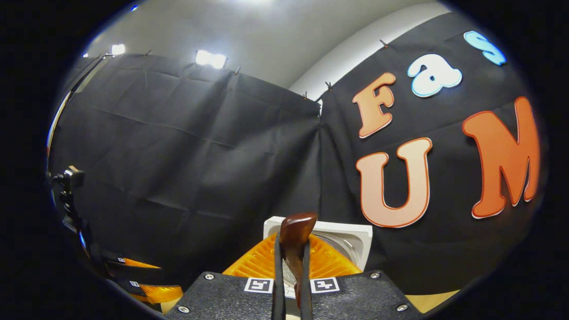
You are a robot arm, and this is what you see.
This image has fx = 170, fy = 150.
Input: Which is farther from the spot the photo was taken from, the spoon handle at (298,226) or the surface at (239,145)?
Output: surface at (239,145)
Input: The surface at (315,104) — depth, in centimetres?
Output: 140
Input: What depth would a depth sensor at the camera report for the surface at (224,43), in centimetres?
Output: 135
Input: What's the camera's distance to the surface at (312,60), in centimetres?
Output: 169
Input: How much farther into the scene does the surface at (331,63) lie than the surface at (396,212), in centimetres?
Output: 83
Input: Would the surface at (250,246) be more than 100 cm from the camera in this shot?
Output: no
